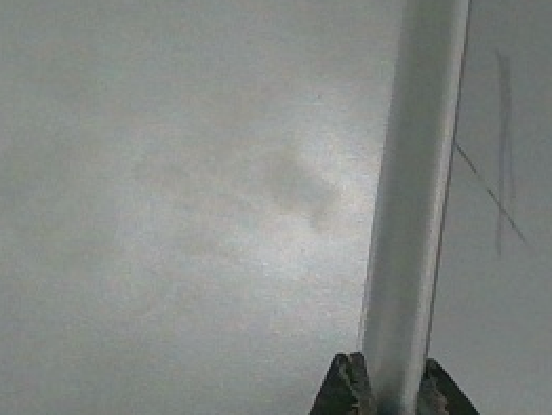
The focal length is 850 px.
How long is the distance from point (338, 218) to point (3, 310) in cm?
4.9

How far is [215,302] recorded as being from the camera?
11.4 centimetres

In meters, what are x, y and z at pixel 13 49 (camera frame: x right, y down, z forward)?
(-0.041, -0.025, 0.132)

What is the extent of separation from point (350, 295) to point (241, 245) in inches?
0.65

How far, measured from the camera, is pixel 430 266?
0.098 metres

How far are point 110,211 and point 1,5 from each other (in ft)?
0.135

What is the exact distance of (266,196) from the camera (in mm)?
117

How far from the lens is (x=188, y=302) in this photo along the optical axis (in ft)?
0.377

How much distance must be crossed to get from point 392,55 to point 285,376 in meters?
0.047

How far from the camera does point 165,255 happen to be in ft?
0.385

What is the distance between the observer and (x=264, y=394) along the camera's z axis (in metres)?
0.110

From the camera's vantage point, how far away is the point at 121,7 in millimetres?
130

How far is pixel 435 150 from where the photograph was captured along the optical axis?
11.0 centimetres

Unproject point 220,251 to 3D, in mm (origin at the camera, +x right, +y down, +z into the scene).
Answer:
(-8, 6, 116)

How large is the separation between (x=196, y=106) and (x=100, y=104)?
0.60 inches

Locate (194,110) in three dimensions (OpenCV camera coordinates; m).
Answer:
(-0.012, -0.014, 0.123)

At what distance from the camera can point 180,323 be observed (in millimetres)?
114
